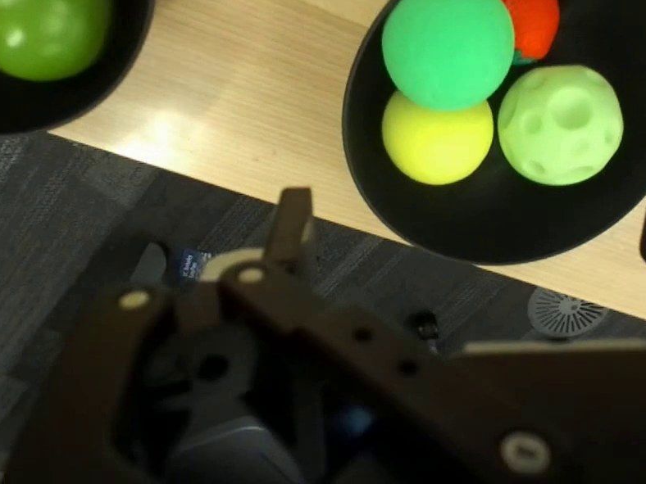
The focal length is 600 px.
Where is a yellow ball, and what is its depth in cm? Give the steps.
Position in the image: (436, 139)
Opposite edges: (382, 134), (489, 147)
Apparent size = sqrt((489 - 382)^2 + (147 - 134)^2) = 108 px
Physical size: about 5.7 cm
Depth = focal length * physical size / apparent size = 600 * 5.7 / 108 = 31.7 cm
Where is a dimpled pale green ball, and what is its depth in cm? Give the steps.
Position in the image: (560, 126)
Opposite edges: (498, 132), (623, 119)
Apparent size = sqrt((623 - 498)^2 + (132 - 119)^2) = 126 px
Physical size: about 6.3 cm
Depth = focal length * physical size / apparent size = 600 * 6.3 / 126 = 30.0 cm
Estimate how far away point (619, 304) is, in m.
0.434
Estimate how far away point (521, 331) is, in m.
1.618
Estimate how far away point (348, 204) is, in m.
0.383
